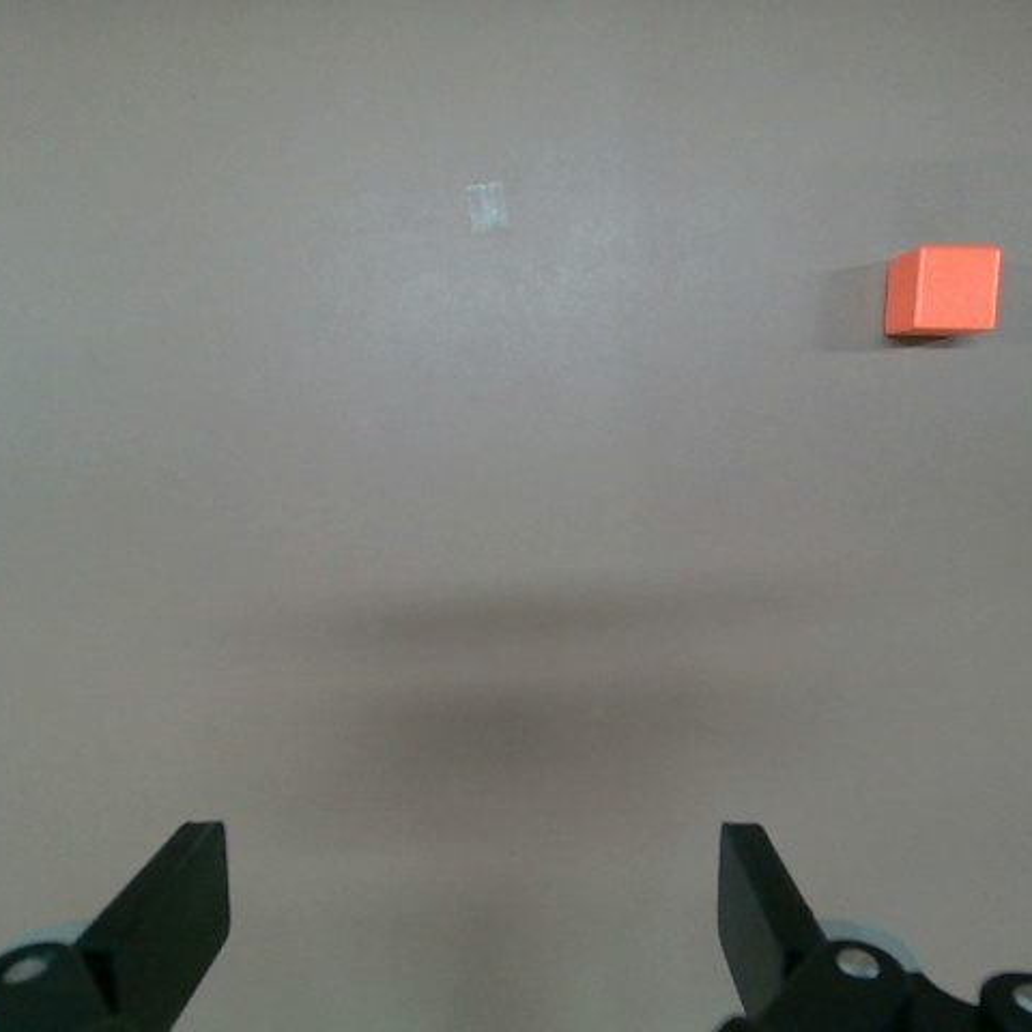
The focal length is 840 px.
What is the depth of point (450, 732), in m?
0.595
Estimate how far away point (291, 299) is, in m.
0.556
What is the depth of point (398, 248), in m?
0.550
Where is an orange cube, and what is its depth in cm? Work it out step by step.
Position in the image: (944, 284)
Endpoints: (943, 246), (943, 336)
Span in pixels = 336 - 246 = 90 px
True span ~ 5.4 cm
Depth = focal length * true span / span in pixels = 840 * 5.4 / 90 = 50.4 cm
